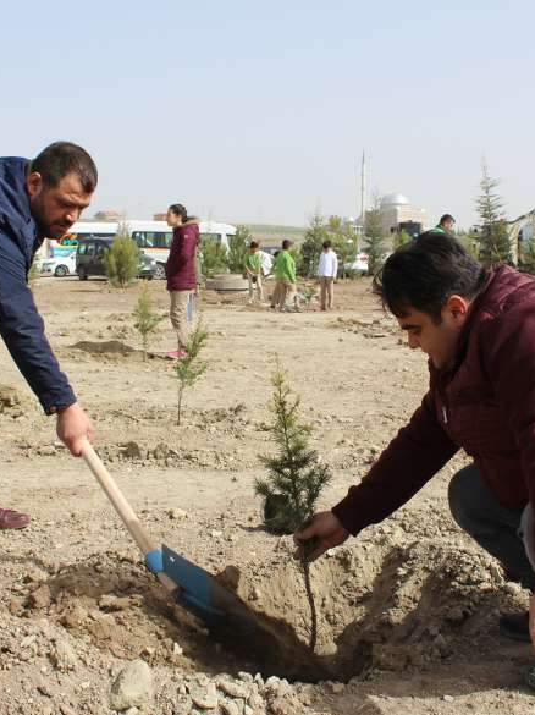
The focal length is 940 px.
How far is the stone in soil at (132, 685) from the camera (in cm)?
273.8
